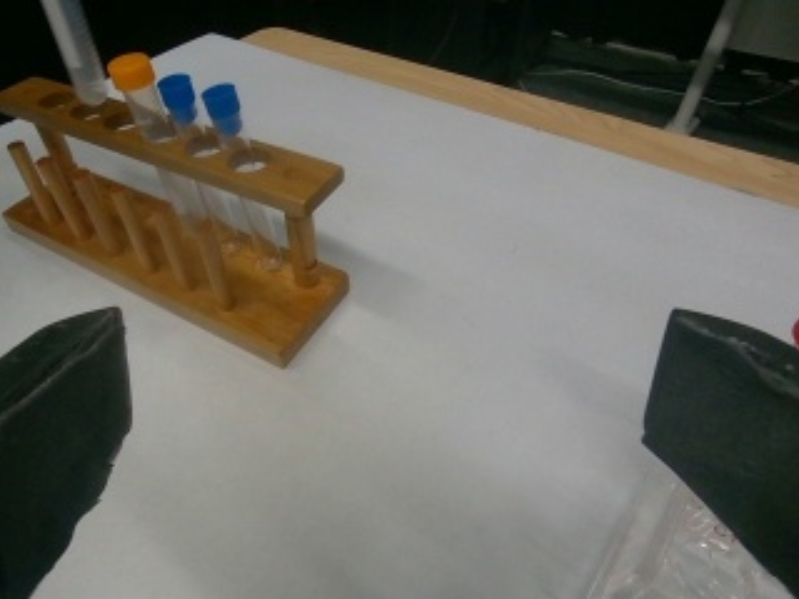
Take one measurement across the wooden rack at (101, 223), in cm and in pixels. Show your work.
Real span ≈ 21.1 cm
Edges: (25, 180), (348, 277)
Span in the image = √((348 - 25)² + (277 - 180)²) = 337 px
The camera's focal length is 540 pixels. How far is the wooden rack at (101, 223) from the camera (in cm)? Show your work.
Distance = focal length · real span / span in the image = 540 · 21.1 / 337 = 33.8 cm
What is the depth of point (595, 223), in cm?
35.5
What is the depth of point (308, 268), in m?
0.298
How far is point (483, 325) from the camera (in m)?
0.300
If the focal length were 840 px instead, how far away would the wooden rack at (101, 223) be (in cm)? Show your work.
Distance = focal length · real span / span in the image = 840 · 21.1 / 337 = 52.6 cm
